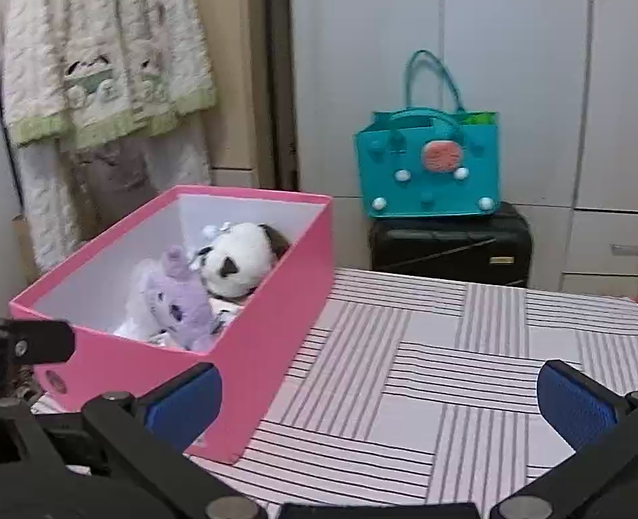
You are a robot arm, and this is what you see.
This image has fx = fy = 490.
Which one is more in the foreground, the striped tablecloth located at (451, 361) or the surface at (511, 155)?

striped tablecloth located at (451, 361)

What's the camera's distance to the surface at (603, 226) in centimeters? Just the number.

113.4

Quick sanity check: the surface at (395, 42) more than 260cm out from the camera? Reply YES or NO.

NO

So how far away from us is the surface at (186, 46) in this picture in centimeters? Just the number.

113.5

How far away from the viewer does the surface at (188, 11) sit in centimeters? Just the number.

110.9

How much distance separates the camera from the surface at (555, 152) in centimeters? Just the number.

108.4

